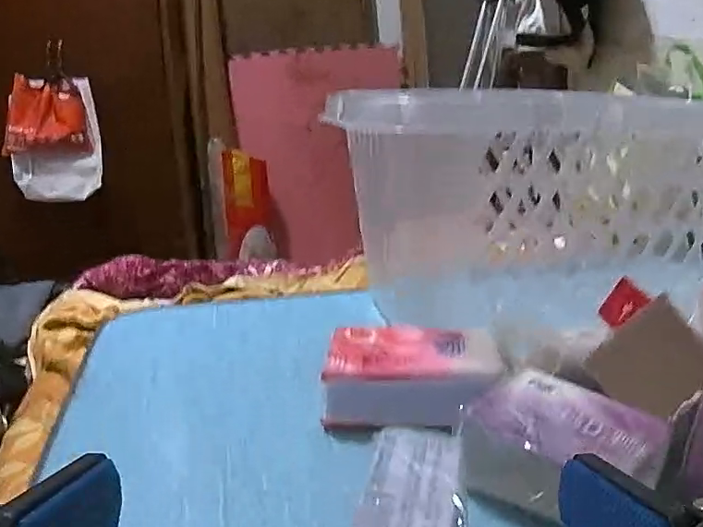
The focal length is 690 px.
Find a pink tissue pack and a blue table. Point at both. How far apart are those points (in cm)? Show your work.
Pink tissue pack: pixel (404, 374), depth ≈ 27.3 cm
Blue table: pixel (198, 434), depth ≈ 28.1 cm
Gap in the image plane ≈ 8.9 cm
Depth gap = 28.1 − 27.3 = 0.8 cm
Straight-line distance = √(gap in the image plane² + depth gap²) = √(8.9² + 0.8²) = 8.9 cm
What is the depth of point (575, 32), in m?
1.396
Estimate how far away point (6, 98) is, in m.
2.186
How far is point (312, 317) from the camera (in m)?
0.412
